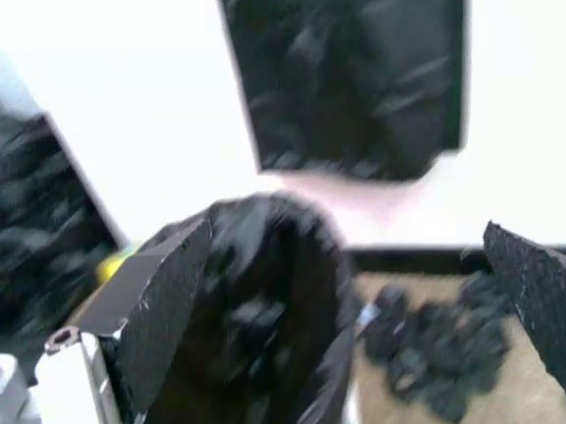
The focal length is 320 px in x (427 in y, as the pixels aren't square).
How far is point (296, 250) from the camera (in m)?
0.348
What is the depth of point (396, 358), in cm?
50.8
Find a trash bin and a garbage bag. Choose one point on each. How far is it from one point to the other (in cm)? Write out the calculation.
Trash bin: at (246, 325), depth: about 37.2 cm
Garbage bag: at (352, 70), depth: about 39.1 cm
Offset across the image: about 26.4 cm
Depth offset = 39.1 - 37.2 = 1.9 cm
Distance = sqrt(offset across the image^2 + depth offset^2) = sqrt(26.4^2 + 1.9^2) = 26.5 cm
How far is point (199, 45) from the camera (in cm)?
48.4
